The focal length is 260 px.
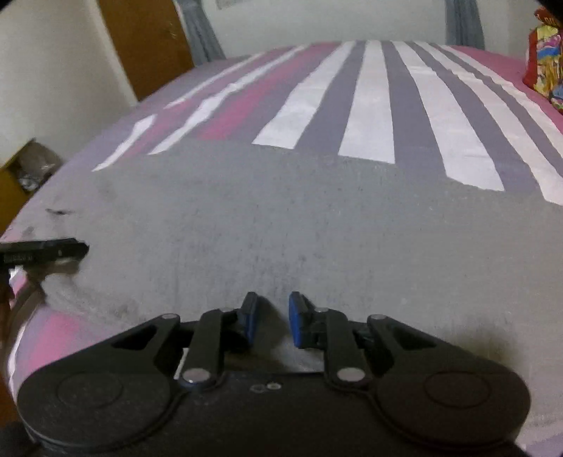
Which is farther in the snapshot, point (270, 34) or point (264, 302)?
point (270, 34)

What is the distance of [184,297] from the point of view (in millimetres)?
154

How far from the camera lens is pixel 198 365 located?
61mm

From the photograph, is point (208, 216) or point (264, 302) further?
point (208, 216)

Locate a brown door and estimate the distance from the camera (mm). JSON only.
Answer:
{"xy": [144, 42], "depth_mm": 1575}

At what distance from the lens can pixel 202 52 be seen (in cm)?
150.5

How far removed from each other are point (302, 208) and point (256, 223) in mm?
33

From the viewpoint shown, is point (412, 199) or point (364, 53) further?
point (364, 53)

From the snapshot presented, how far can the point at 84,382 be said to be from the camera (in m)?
0.04

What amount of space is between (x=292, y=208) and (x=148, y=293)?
0.379 feet

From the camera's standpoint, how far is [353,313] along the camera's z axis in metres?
0.12

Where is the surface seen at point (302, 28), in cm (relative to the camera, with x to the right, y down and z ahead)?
(18.2, -145.6, 133.5)

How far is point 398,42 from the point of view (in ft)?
2.33

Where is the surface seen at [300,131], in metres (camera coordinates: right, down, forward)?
(0.027, -0.122, 0.269)

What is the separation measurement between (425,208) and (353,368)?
0.453 ft

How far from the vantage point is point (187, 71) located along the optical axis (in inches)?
68.97

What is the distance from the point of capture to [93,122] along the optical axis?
5.852 ft

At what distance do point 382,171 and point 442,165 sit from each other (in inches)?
2.17
